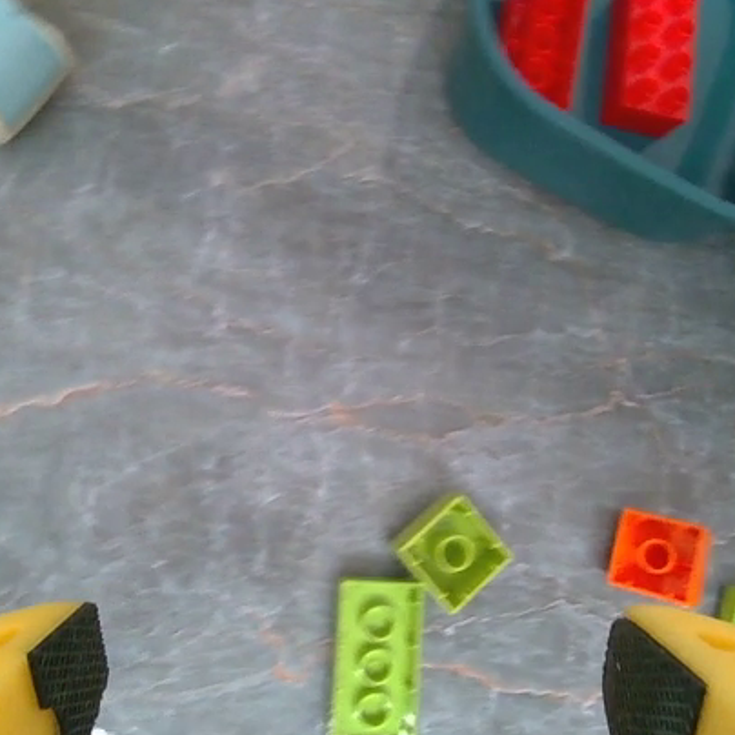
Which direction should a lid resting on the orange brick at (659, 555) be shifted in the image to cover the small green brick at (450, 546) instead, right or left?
left

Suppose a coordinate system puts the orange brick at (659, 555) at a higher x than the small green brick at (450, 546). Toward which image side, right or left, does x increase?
right

